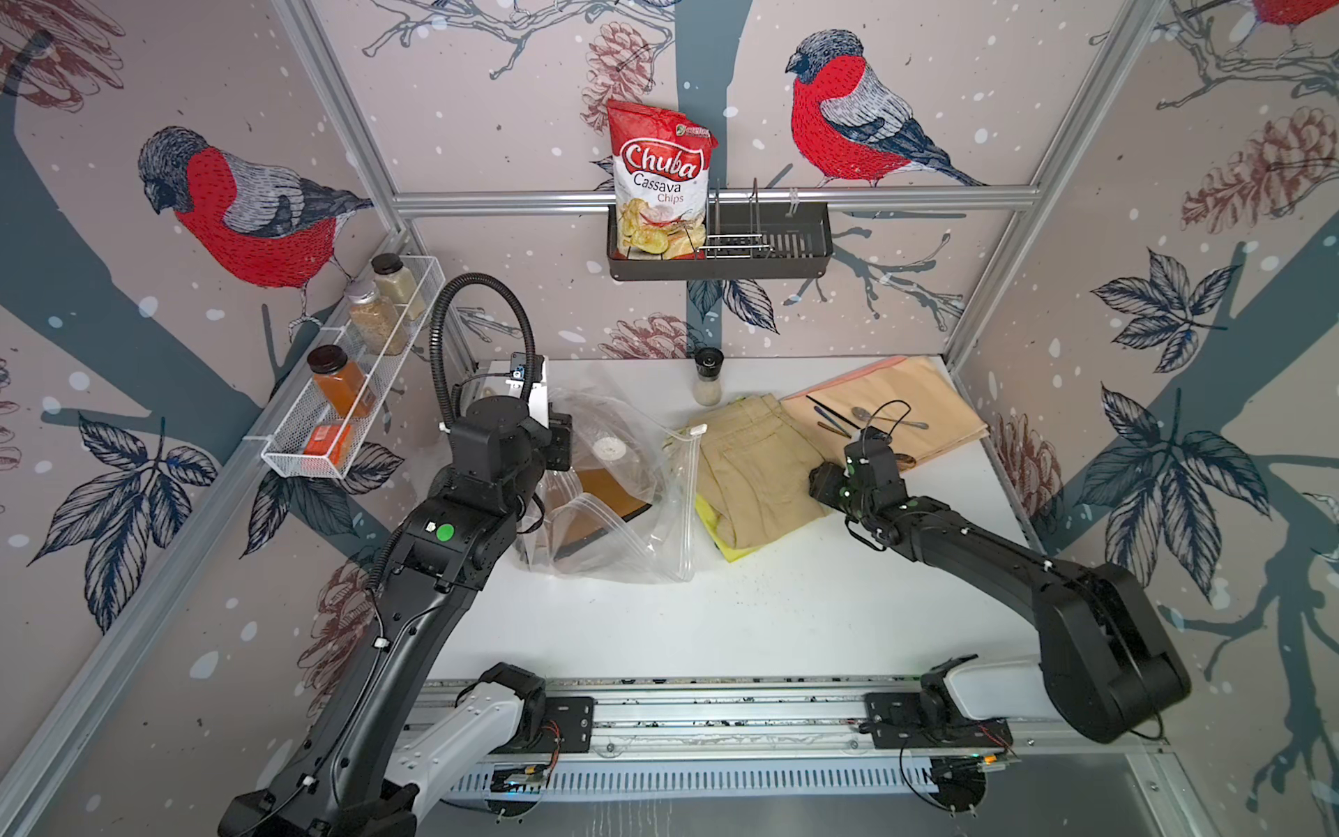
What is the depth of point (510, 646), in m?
0.84
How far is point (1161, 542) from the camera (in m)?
0.74
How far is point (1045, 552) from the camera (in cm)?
96.6
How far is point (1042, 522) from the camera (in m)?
0.98
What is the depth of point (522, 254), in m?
1.08
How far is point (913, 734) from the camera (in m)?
0.73
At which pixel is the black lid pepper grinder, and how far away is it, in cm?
(708, 359), 107.8 cm
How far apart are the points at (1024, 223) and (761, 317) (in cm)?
55.0
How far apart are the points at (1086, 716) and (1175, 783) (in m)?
0.50
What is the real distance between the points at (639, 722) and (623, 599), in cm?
18.4
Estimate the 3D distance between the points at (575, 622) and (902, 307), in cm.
98.3
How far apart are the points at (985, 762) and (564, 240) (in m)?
1.13
